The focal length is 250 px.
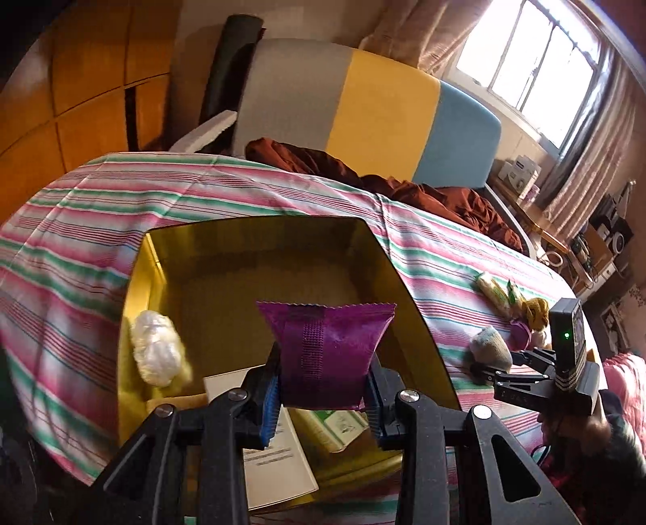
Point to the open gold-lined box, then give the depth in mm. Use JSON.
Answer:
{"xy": [258, 224], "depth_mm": 284}

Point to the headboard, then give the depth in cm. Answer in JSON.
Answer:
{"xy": [384, 113], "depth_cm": 76.6}

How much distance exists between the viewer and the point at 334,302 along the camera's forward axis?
0.288m

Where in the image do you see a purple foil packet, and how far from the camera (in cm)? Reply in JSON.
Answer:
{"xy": [327, 355], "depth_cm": 8.7}

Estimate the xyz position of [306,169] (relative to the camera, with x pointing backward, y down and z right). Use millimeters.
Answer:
(-532, -261, -34)

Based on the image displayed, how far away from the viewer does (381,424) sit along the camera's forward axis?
2.67 inches

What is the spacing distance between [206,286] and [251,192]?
0.203 m

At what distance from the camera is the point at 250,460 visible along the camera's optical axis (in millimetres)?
121

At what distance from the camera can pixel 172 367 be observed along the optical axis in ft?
0.571

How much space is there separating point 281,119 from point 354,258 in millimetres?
772

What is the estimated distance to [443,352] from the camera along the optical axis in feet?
0.902

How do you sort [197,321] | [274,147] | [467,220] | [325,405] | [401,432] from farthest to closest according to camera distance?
1. [467,220]
2. [274,147]
3. [197,321]
4. [325,405]
5. [401,432]

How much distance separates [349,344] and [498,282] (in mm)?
491

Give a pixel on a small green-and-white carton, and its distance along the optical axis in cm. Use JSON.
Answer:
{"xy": [343, 428], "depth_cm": 16.4}

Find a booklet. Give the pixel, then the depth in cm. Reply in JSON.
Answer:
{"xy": [279, 464], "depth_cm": 12.4}

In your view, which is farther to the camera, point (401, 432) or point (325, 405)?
point (325, 405)

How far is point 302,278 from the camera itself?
301mm

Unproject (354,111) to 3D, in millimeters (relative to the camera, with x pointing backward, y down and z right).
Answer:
(-769, -644, 124)

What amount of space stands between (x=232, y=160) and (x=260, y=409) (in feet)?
1.634

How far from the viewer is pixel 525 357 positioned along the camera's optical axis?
9.42 inches

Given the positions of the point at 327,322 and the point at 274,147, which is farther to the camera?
the point at 274,147

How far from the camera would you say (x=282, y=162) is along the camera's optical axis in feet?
1.622
